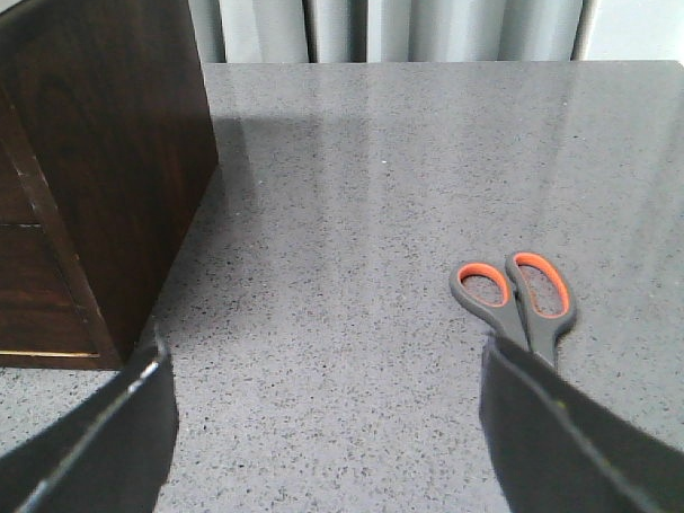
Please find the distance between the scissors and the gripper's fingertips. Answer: 26.0 cm
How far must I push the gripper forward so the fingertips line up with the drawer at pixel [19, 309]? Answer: 18.0 cm
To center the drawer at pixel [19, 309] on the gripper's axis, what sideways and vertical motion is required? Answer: 17.1 cm left, 8.0 cm down
